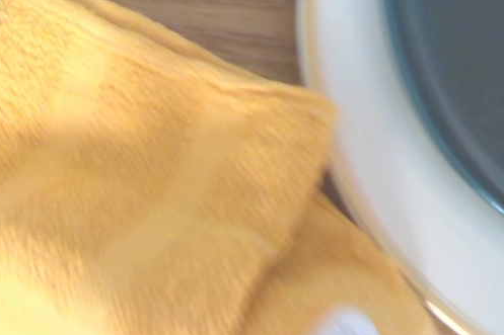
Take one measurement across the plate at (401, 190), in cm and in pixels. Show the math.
Actual size ~ 3.8 cm
Edges: (347, 205), (441, 154)
Size in pixels = sqrt((441 - 347)**2 + (205 - 154)**2) = 107 px
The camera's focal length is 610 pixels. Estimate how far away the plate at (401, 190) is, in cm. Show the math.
Depth = focal length * actual size / size in pixels = 610 * 3.8 / 107 = 21.7 cm
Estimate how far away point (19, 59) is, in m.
0.21
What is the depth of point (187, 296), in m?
0.17
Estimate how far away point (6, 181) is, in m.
0.20
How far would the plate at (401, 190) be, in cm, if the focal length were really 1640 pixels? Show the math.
Depth = focal length * actual size / size in pixels = 1640 * 3.8 / 107 = 58.2 cm
